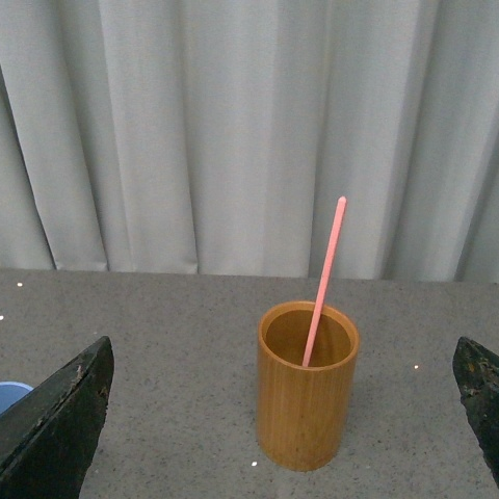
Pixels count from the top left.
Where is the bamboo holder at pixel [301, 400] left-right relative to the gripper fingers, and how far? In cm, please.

right by 3.8

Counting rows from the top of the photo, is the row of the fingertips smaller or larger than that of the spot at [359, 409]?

smaller

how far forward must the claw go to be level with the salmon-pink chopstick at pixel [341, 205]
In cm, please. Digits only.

24.8

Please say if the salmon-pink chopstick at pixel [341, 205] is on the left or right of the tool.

right

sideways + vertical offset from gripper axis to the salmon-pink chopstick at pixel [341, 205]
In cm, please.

right by 7.5, then down by 6.9

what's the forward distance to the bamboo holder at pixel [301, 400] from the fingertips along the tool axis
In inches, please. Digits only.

5.6

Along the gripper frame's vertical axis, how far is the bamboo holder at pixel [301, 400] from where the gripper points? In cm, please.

down by 18.7

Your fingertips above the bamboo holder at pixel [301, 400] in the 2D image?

yes

